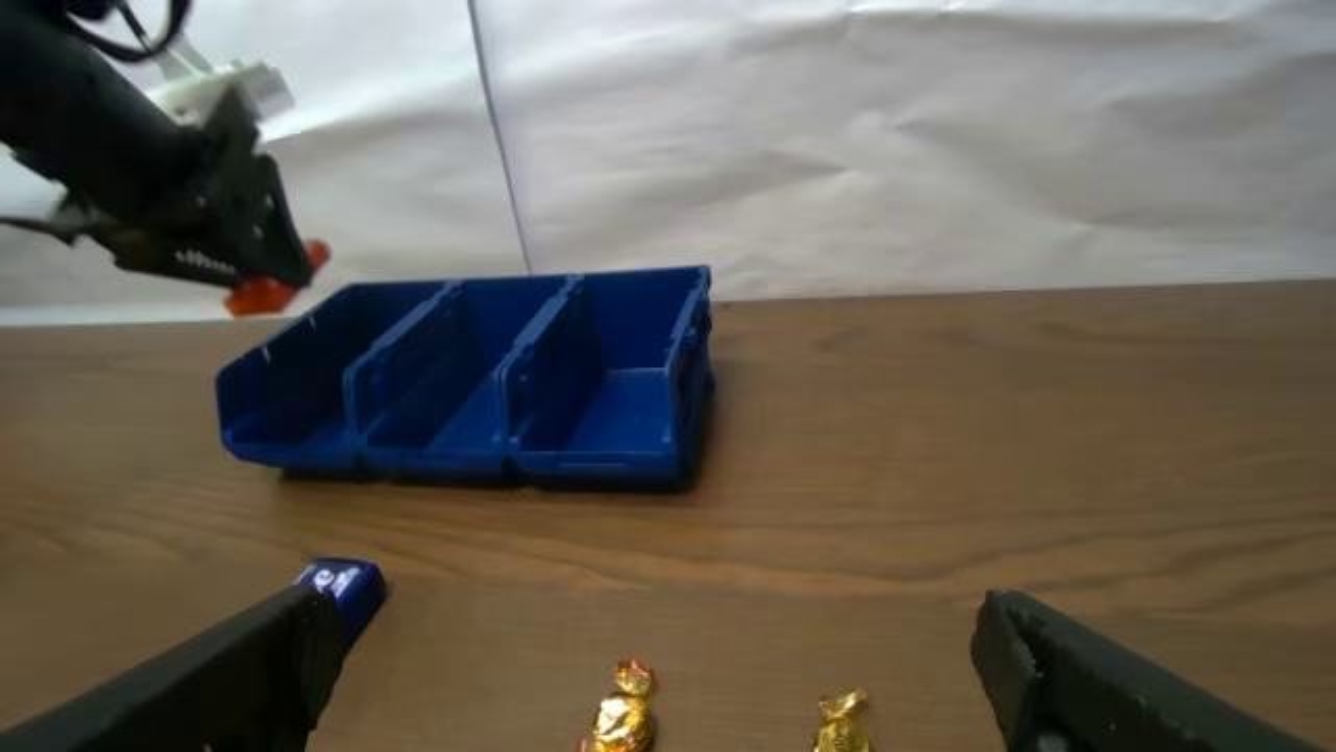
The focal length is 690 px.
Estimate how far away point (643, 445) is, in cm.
43.2
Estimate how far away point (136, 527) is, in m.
0.434
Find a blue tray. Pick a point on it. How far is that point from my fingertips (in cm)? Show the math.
Where the fingertips would meet: pixel (666, 592), depth ≈ 9.9 cm
Blue tray: pixel (512, 377), depth ≈ 38.9 cm
Ahead = object depth - fingertip depth = 38.9 - 9.9 = 29.0 cm
Right of the fingertips ≈ -8.7 cm
Down from the fingertips ≈ -3.4 cm
Total distance = √(ahead² + right² + down²) = √(29.0² + (-8.7)² + (-3.4)²) = 30.5 cm
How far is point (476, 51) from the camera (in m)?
0.542
